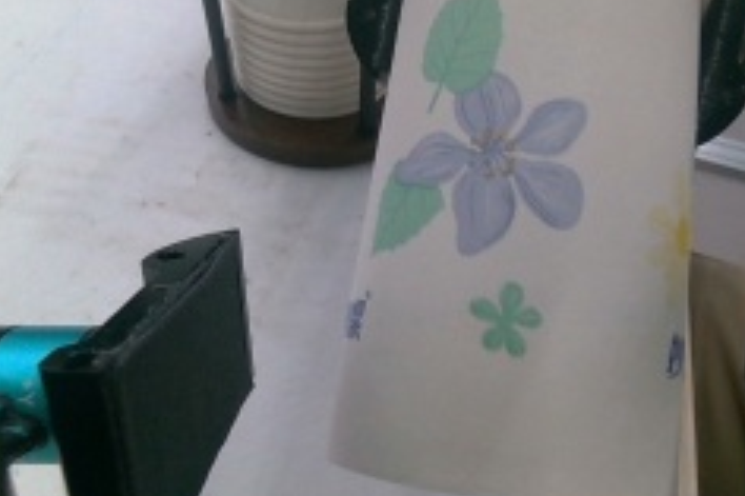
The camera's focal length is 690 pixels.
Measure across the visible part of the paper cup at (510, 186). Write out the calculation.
Actual size ≈ 4.6 cm
Endpoints: (378, 173), (689, 204)
Size in pixels = √((689 − 378)² + (204 − 173)²) = 313 px
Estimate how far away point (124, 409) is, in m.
0.070
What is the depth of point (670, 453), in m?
0.097
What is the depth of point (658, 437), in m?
0.095
